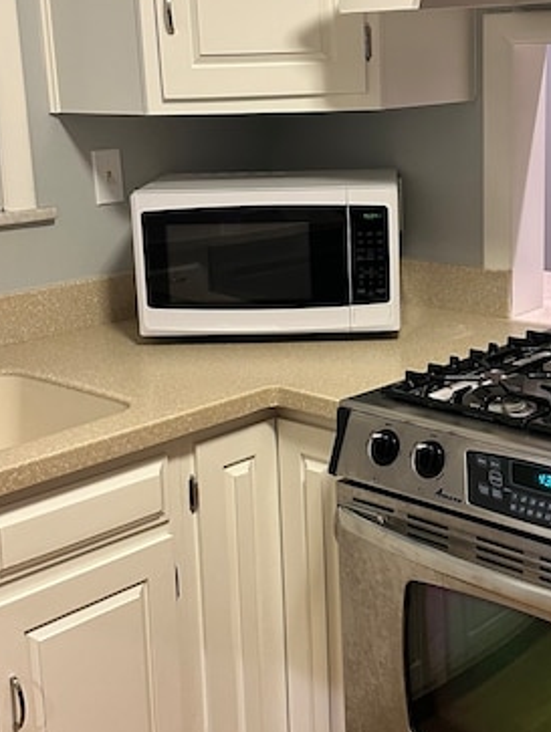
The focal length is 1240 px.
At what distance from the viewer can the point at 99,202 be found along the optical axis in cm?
268

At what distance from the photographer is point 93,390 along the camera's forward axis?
2.25 m

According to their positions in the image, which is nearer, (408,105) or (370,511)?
(370,511)

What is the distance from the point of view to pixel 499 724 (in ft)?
6.30

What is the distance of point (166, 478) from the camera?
2.12 m

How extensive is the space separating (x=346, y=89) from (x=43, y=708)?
3.94 feet

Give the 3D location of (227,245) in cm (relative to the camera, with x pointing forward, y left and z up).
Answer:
(244, 9, 24)

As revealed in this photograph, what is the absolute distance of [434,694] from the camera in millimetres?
2013

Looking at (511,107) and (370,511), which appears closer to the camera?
(370,511)

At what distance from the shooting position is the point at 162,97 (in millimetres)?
2344

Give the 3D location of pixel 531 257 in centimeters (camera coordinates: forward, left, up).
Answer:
(258, -54, 23)

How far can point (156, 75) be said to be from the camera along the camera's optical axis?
233 cm

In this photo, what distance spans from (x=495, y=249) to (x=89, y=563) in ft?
3.50

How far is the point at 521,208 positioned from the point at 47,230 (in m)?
0.98

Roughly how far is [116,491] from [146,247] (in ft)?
1.96

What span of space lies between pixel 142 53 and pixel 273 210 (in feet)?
1.26

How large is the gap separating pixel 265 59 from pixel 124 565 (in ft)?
3.14

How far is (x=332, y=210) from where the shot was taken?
239 cm

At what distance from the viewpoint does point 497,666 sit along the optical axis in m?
1.90

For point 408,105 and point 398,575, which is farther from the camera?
point 408,105

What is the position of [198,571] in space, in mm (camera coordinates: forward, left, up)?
(2201, 131, -358)
